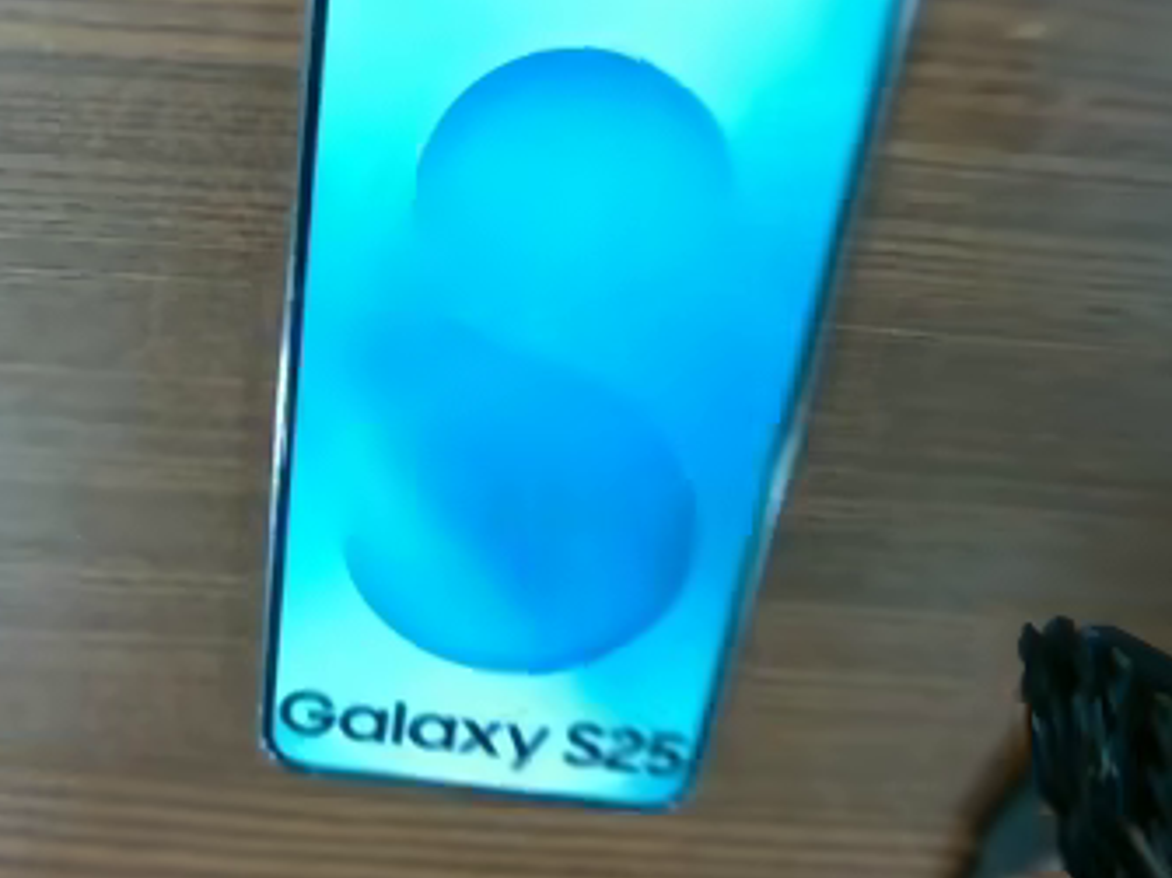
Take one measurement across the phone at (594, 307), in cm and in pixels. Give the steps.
True span ≈ 7.0 cm
Endpoints: (292, 274), (817, 333)
Span in the image = √((817 − 292)² + (333 − 274)²) = 528 px
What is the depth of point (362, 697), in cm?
17.4
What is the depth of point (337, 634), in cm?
17.0
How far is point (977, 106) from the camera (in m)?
0.148
